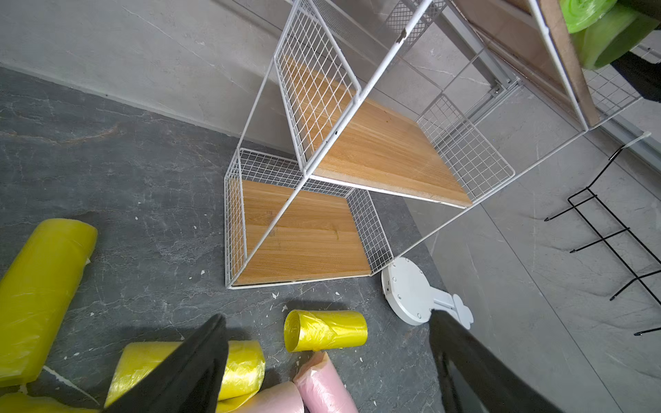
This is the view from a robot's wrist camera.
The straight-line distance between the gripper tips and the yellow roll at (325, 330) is twenty-seven centimetres.
